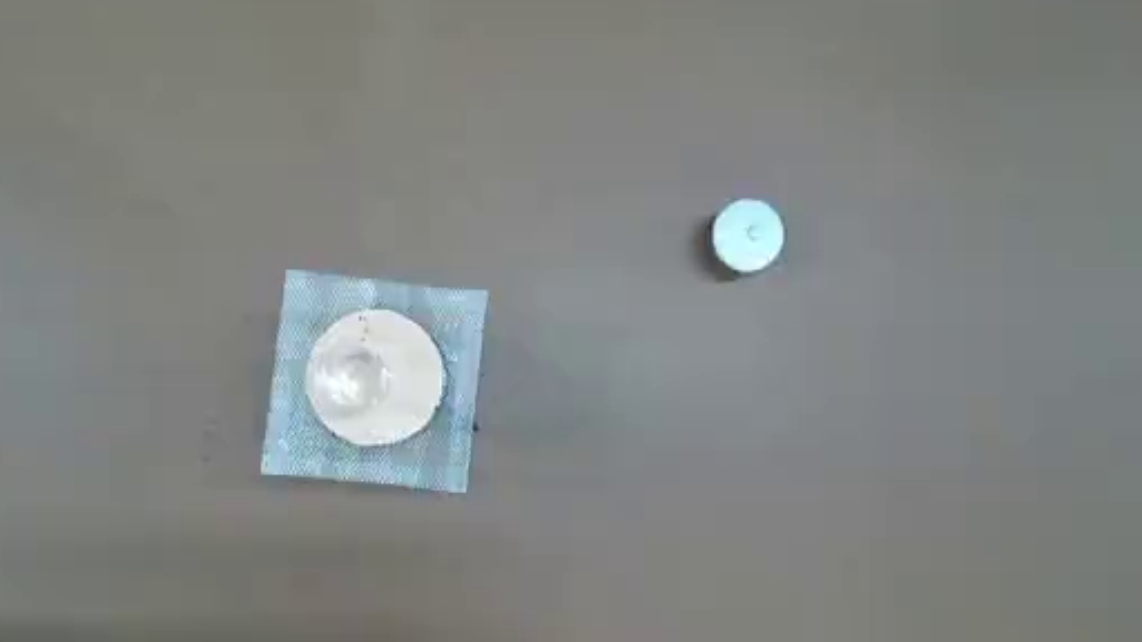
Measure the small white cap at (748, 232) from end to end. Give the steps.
Physical size ≈ 5.3 cm
Endpoints: (748, 199), (748, 273)
Size in the image = 273 - 199 = 74 px
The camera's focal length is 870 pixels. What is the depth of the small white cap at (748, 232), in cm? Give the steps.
Depth = focal length * physical size / size in the image = 870 * 5.3 / 74 = 62.3 cm
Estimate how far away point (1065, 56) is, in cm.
66.1
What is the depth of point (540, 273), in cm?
65.8
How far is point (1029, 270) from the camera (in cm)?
66.3
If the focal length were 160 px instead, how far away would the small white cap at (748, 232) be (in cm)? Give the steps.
Depth = focal length * physical size / size in the image = 160 * 5.3 / 74 = 11.5 cm
